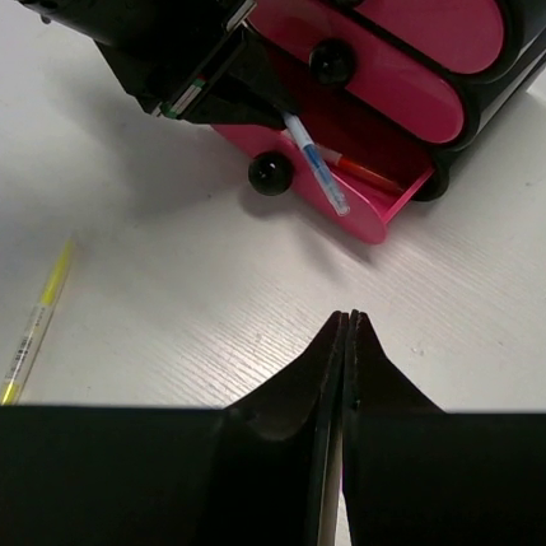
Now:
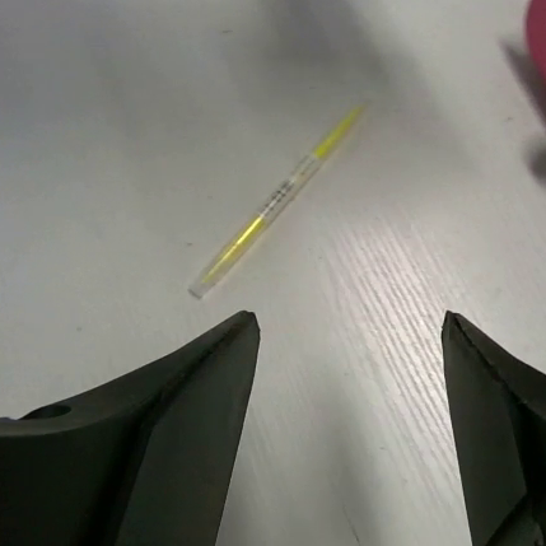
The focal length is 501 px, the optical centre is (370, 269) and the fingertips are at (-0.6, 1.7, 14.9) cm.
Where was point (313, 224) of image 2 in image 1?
[68, 363]
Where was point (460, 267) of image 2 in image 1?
[218, 333]
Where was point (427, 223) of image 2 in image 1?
[174, 308]
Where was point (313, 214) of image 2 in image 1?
[64, 354]
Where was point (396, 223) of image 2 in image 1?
[148, 323]
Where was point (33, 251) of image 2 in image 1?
out of view
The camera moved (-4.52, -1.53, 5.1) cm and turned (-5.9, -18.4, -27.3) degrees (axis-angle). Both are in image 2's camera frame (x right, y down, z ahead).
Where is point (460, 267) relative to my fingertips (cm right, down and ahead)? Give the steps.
Same point in image 1: (218, 333)
Lens distortion: small
Without the rotation = (218, 333) rotated by (5.9, 18.4, 27.3) degrees = (378, 245)
Disparity in x = 378 - 460 = -82 px
Pixels from centre = 378 - 370 = 8 px
Depth = (focal length * move right - pixels from centre * move ahead) / disparity = (501 * (-4.52) - 8 * 5.1) / (-82) = (-2264.52 - 40.8) / (-82) = -2305.32 / (-82) = 28.1 cm
Right of the camera = (x - centre x) * depth / focal length = (460 - 370) * 28.1 / 501 = 5.0 cm
Down from the camera = (y - centre y) * depth / focal length = (267 - 269) * 28.1 / 501 = -0.1 cm
Offset = (right, down, depth) - fingertips = (5.0, -0.1, 28.1) - (-0.6, 1.7, 14.9) = (5.6, -1.8, 13.2) cm
Is that point where the fingertips would close? no
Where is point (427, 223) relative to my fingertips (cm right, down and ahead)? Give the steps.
Same point in image 1: (174, 308)
Lens distortion: small
Without the rotation = (174, 308) rotated by (5.9, 18.4, 27.3) degrees = (353, 205)
Disparity in x = 353 - 427 = -74 px
Pixels from centre = 353 - 370 = -17 px
Depth = (focal length * move right - pixels from centre * move ahead) / disparity = (501 * (-4.52) - (-17) * 5.1) / (-74) = (-2264.52 - (-86.7)) / (-74) = -2177.82 / (-74) = 29.4 cm
Right of the camera = (x - centre x) * depth / focal length = (427 - 370) * 29.4 / 501 = 3.3 cm
Down from the camera = (y - centre y) * depth / focal length = (223 - 269) * 29.4 / 501 = -2.7 cm
Offset = (right, down, depth) - fingertips = (3.3, -2.7, 29.4) - (-0.6, 1.7, 14.9) = (3.9, -4.4, 14.5) cm
Is that point where the fingertips would close? no
